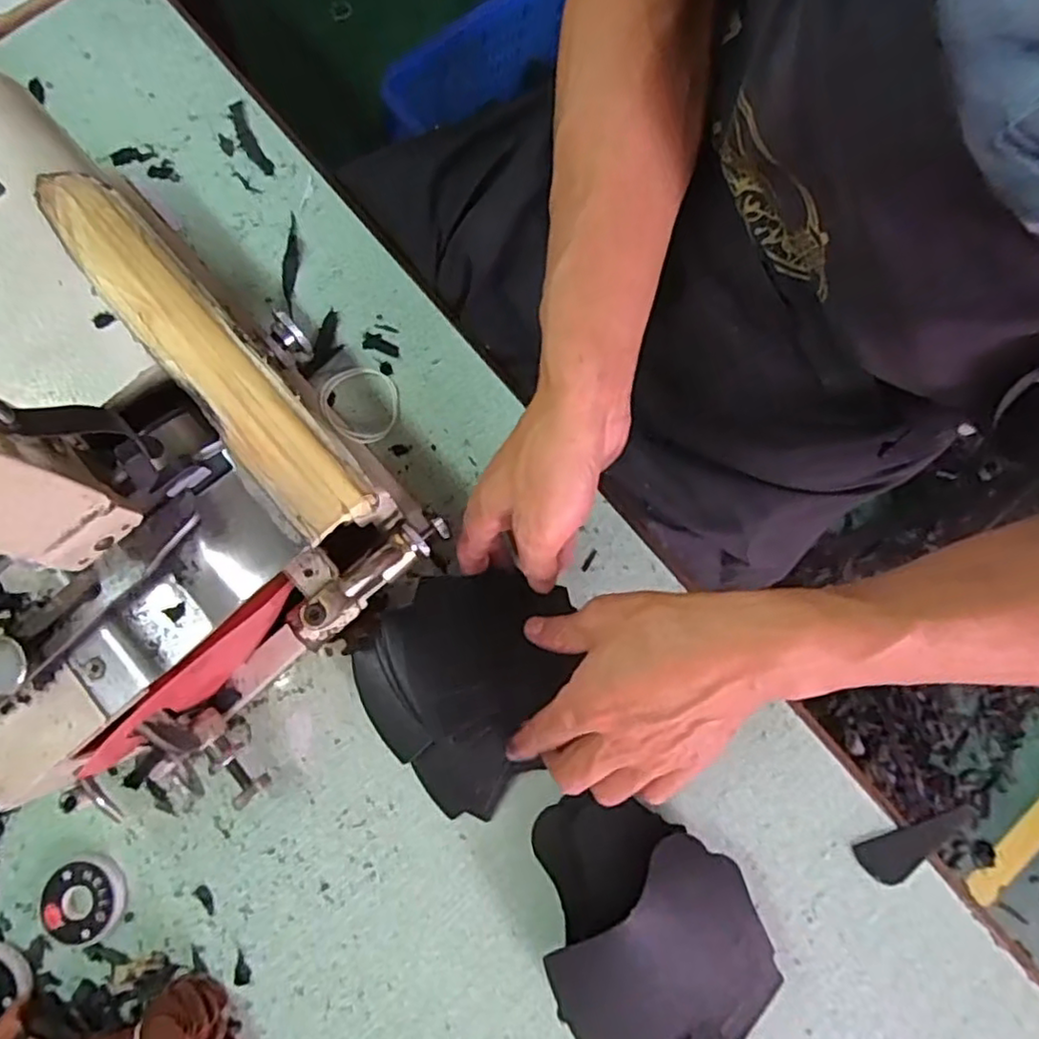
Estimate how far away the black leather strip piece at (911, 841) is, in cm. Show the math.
Edges: (854, 857), (973, 813)
Physical span ≈ 7.8 cm
Apparent span = √((973 − 854)² + (857 − 813)²) = 127 px
Focal length ≈ 660 px
Depth = focal length × physical span / apparent span = 660 × 7.8 / 127 = 40.5 cm
